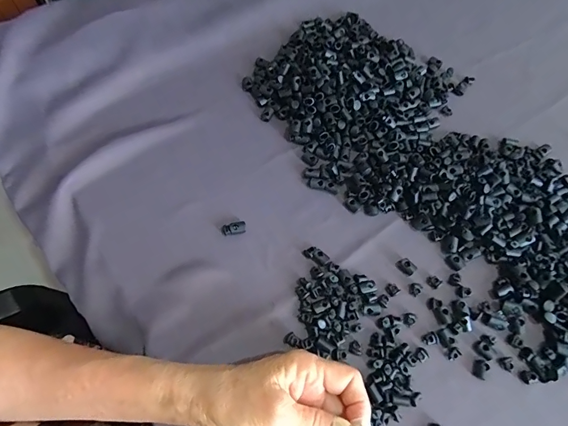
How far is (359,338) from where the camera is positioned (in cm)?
31.3

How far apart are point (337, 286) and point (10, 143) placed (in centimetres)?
36.1

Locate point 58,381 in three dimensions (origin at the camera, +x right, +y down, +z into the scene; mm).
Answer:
(-157, 117, 261)

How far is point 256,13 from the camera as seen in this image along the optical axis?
452mm

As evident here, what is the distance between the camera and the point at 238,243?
34.6 cm

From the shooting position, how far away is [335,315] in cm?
31.3

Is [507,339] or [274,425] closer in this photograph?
[274,425]

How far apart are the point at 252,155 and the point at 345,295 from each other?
16.6 cm

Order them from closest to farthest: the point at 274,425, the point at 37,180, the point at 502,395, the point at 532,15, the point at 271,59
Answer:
the point at 274,425 → the point at 502,395 → the point at 37,180 → the point at 271,59 → the point at 532,15

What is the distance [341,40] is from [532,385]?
0.384 m

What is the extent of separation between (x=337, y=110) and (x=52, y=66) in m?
0.306

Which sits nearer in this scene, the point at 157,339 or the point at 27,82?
the point at 157,339

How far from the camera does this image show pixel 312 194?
1.205 feet

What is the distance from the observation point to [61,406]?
261 millimetres

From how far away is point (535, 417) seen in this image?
293mm

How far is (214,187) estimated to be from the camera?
1.210ft

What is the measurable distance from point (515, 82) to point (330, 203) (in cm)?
27.5

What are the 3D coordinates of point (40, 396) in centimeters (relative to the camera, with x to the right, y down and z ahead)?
(-16.9, 12.7, 26.1)

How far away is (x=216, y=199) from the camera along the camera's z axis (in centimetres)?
36.4

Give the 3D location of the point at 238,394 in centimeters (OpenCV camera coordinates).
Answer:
(-2.9, 11.5, 23.9)

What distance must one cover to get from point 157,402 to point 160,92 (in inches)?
12.03

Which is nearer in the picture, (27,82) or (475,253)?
(475,253)

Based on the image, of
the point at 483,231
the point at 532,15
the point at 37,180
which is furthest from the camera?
the point at 532,15
